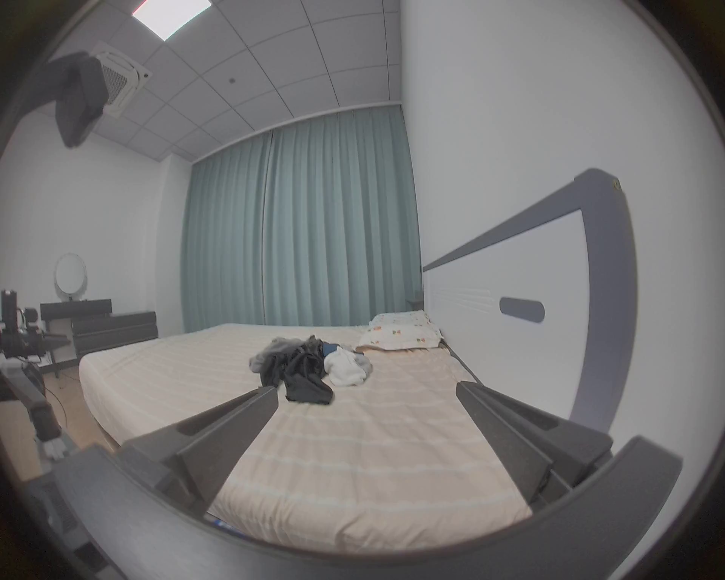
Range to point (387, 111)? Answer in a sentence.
The estimated depth of point (387, 111) from the camera is 71.9 inches.
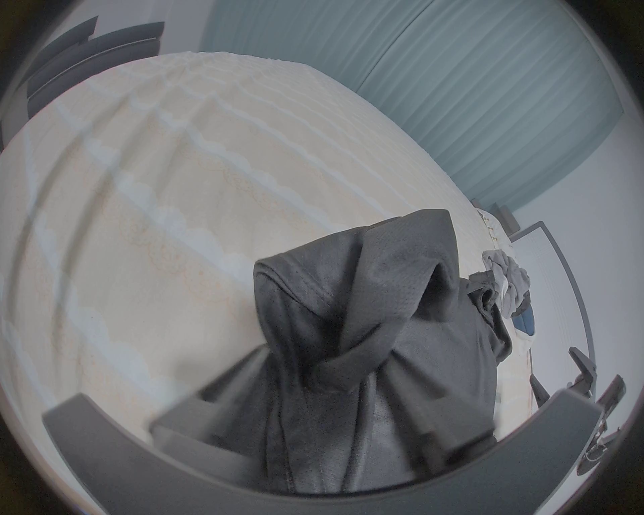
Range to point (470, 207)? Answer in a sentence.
The estimated depth of point (470, 207) from the camera is 33.2 inches.
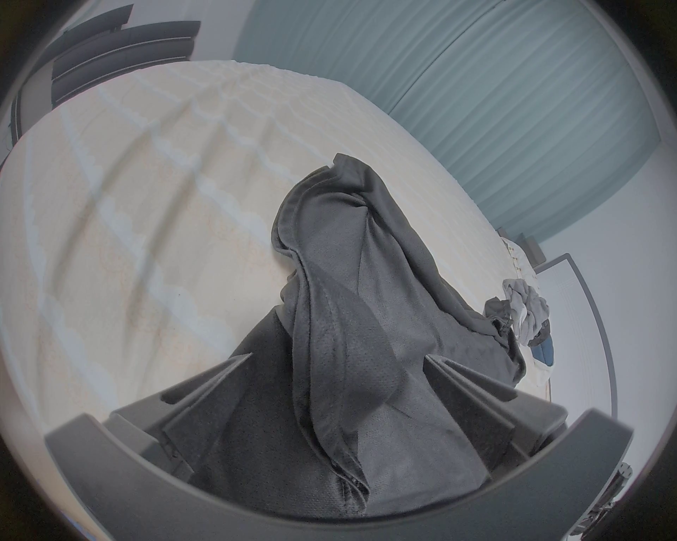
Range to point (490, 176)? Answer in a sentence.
The estimated depth of point (490, 176) from the camera is 40.7 inches.
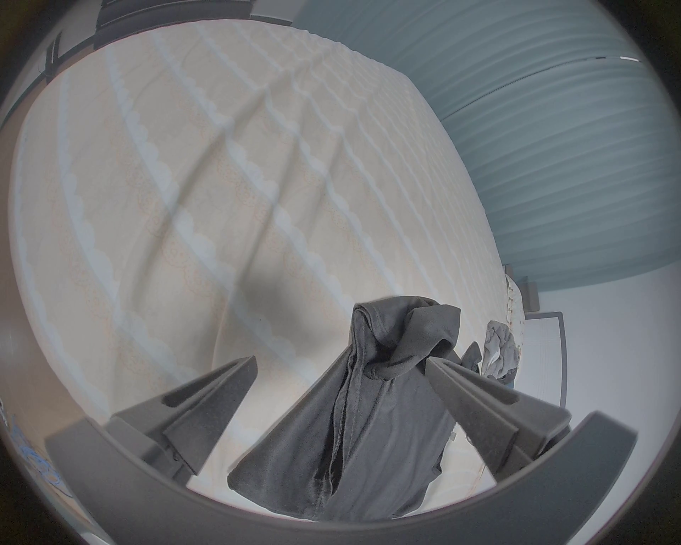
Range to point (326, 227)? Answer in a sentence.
The estimated depth of point (326, 227) from the camera is 7.5 inches.
